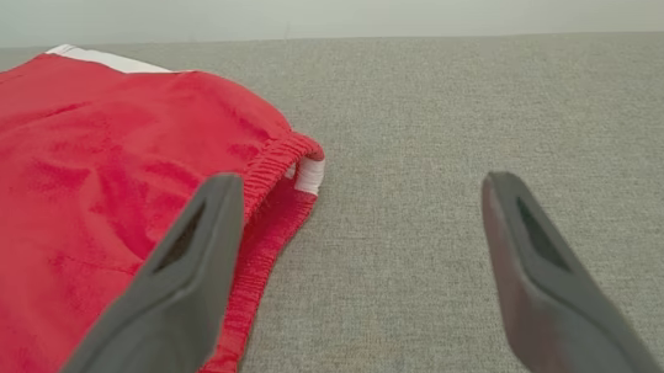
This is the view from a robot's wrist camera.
how far away is the surface at 435,280 from the camera in this shot
261 millimetres.
how far between the surface at 97,62 and the surface at 435,280
300 millimetres.
Compute the depth of the surface at 97,62 in camera coordinates.
434 millimetres.
